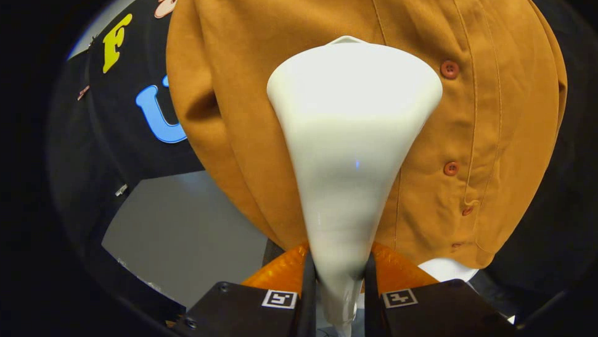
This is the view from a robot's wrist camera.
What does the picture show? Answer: A gripper with square markers near a smooth white flared object, over an orange-brown buttoned garment and a dark surface with colorful letters.
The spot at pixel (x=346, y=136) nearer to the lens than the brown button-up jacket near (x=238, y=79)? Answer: Yes.
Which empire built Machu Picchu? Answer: The Inca Empire
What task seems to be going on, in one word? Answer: Grasping
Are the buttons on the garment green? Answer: No, the buttons are red.
